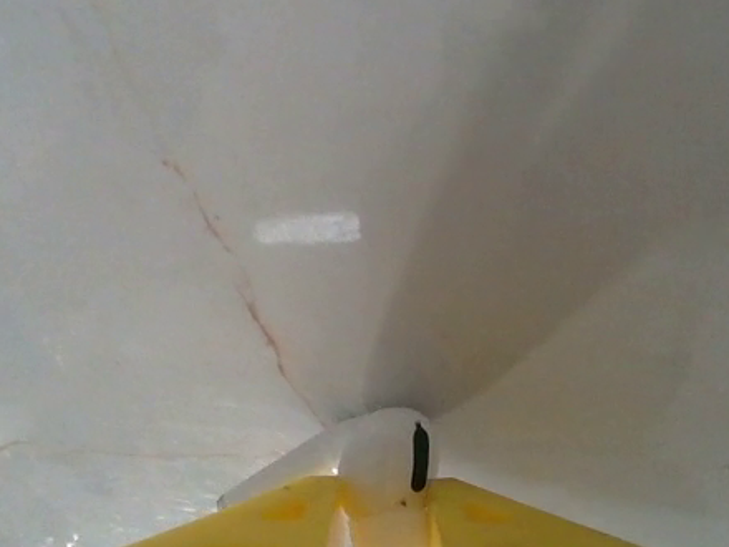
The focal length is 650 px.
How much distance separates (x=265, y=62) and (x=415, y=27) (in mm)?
19

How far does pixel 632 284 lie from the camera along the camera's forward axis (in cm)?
7.5

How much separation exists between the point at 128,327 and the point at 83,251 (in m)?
0.015

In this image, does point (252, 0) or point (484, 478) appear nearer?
point (252, 0)

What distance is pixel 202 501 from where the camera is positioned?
0.129m

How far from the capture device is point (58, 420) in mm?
131

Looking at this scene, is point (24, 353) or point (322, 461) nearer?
point (322, 461)

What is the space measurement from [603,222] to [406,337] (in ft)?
0.103

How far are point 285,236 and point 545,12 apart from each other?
0.142ft

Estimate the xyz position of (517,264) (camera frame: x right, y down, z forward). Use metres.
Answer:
(0.019, -0.001, 0.079)

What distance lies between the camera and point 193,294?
0.329 ft

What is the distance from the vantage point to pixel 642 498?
0.091m

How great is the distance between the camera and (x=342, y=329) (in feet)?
0.308

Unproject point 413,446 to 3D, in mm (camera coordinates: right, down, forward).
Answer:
(7, 24, 91)

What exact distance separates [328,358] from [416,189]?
32 mm

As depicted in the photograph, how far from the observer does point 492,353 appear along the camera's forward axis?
8.7 centimetres

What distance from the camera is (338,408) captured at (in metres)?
0.103

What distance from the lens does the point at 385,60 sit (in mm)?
72

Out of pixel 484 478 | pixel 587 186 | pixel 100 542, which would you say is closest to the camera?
pixel 587 186

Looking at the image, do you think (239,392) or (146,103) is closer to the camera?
(146,103)

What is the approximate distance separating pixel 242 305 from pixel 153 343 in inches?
0.85

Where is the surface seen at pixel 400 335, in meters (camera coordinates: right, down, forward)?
(0.005, 0.009, 0.091)

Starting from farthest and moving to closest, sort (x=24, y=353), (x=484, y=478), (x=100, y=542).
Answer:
(x=100, y=542) → (x=24, y=353) → (x=484, y=478)
